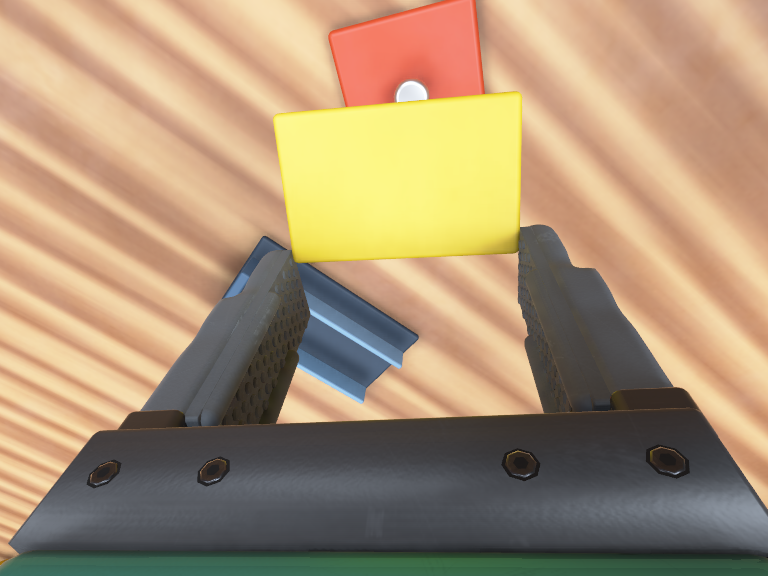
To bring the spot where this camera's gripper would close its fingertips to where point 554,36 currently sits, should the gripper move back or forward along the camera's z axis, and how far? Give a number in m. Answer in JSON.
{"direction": "forward", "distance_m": 0.113}

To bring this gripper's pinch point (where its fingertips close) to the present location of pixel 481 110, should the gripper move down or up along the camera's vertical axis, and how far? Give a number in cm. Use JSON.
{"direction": "up", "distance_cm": 4.6}

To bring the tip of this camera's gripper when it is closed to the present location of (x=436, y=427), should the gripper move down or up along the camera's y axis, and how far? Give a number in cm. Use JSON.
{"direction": "down", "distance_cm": 2.5}

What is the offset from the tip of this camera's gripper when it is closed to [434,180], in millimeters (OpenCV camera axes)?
(8, -28, -18)

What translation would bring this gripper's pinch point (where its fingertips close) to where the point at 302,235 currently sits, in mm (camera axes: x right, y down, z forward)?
(-35, -13, -7)

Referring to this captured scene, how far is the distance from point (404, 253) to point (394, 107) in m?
0.044

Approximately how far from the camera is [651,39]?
26.3 cm

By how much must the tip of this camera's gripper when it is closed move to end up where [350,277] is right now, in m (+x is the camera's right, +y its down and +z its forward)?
(-0.036, -0.004, 0.216)

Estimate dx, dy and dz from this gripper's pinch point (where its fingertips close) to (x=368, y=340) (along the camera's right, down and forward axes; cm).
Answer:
(-2.1, 4.9, 21.8)

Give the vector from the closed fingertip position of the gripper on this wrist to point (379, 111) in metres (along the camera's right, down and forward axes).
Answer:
(-0.009, -0.048, -0.022)

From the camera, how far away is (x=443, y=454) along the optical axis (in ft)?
0.200

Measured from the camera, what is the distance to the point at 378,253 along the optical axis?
14.5cm

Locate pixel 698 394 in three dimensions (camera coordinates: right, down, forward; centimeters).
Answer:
(29.0, 9.8, 40.7)

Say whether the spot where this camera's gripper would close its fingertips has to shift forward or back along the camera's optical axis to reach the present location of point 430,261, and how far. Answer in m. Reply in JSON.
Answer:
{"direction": "forward", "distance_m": 0.202}

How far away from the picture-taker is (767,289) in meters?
0.344

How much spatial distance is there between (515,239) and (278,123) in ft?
0.268

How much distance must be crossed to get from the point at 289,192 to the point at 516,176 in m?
0.071

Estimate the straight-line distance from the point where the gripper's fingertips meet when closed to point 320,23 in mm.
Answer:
203

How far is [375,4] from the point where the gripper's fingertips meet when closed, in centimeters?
19.9

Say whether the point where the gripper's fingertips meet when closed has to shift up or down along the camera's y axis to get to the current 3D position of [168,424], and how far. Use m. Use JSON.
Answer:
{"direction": "down", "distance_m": 0.031}
